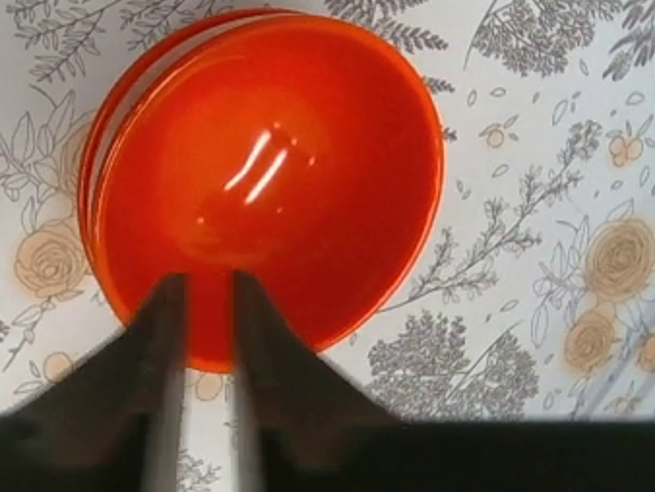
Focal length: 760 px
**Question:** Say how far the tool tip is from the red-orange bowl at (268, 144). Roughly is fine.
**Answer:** Around 5 inches

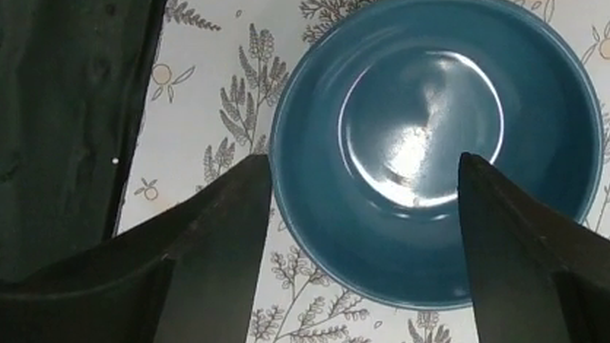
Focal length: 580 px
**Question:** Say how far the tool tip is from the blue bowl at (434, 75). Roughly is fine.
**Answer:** Around 4 inches

